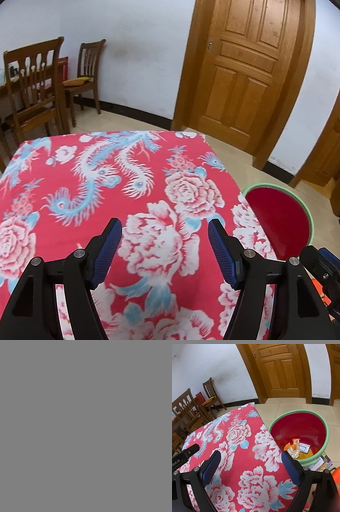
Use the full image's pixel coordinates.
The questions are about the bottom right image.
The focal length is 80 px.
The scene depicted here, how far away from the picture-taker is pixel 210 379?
1435 millimetres

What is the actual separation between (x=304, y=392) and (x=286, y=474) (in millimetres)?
1540

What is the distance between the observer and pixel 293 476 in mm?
74

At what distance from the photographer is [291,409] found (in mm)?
1213

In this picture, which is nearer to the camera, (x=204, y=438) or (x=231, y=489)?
(x=231, y=489)

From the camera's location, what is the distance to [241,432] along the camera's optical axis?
0.33 m

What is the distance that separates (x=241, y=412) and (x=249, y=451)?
260mm

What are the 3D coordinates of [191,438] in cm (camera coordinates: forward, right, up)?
(45.4, -45.2, -7.5)

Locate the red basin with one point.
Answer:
[319,417]

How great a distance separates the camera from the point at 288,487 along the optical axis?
0.477 feet

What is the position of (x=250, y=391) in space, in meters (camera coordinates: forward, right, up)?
(1.490, -0.103, 0.708)

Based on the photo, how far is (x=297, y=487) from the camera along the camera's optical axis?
0.452 feet

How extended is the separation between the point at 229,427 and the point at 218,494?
296 millimetres

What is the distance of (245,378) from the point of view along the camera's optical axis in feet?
4.28

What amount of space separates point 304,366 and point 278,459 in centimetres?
125.3

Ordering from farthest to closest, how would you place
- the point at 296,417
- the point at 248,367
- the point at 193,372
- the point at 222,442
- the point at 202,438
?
the point at 193,372, the point at 248,367, the point at 202,438, the point at 296,417, the point at 222,442

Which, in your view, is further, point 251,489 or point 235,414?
point 235,414

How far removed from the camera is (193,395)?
217.6 centimetres
